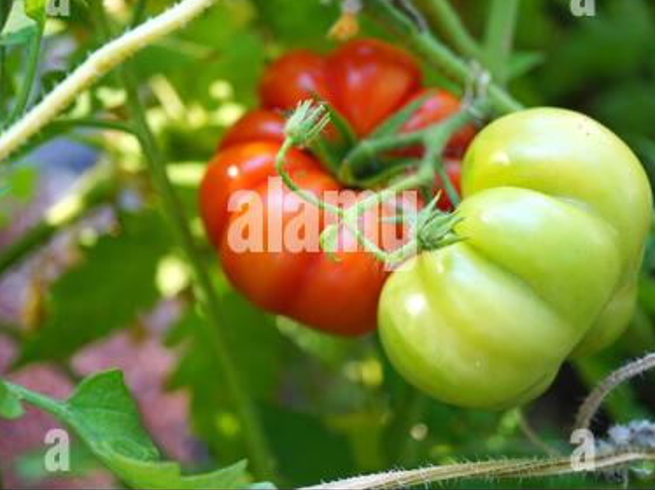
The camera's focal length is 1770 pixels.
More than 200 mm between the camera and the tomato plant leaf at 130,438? Yes.
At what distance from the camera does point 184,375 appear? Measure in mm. About 712 mm.
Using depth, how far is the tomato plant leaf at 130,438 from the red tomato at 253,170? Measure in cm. About 12.0 cm.
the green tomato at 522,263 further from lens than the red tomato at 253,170 No.
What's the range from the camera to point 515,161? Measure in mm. About 501 mm.
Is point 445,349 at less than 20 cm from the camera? No.
